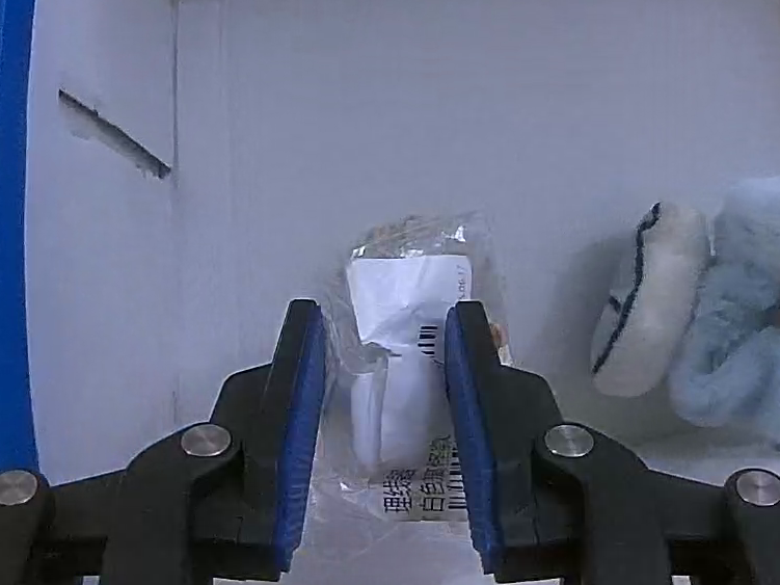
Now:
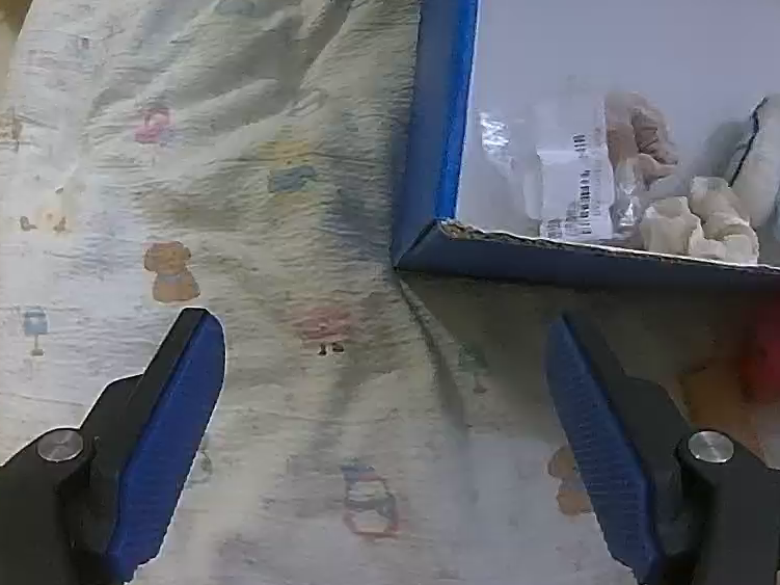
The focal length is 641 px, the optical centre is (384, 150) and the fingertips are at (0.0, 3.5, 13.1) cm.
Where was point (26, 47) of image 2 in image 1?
out of view
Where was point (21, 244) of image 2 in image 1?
out of view
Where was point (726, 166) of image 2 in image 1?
[594, 334]
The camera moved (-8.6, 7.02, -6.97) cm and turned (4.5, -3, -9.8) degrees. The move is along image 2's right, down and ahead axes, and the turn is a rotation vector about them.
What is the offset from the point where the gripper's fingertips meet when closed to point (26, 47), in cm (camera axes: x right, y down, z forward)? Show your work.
Match in image 1: out of view, so can't triangulate
Depth ≈ 28.6 cm
Right of the camera ≈ -18.2 cm
Down from the camera ≈ -5.2 cm
From the fingertips = (right, down, depth) - fingertips = (-18.2, -5.2, 28.6) - (0.0, 3.5, 13.1) = (-18.2, -8.7, 15.5) cm
Between the fingers? no
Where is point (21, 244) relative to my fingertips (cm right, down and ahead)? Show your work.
Match in image 1: out of view, so can't triangulate
Depth ≈ 22.7 cm
Right of the camera ≈ -14.7 cm
Down from the camera ≈ 3.8 cm
From the fingertips = (right, down, depth) - fingertips = (-14.7, 3.8, 22.7) - (0.0, 3.5, 13.1) = (-14.7, 0.3, 9.6) cm
Between the fingers? no
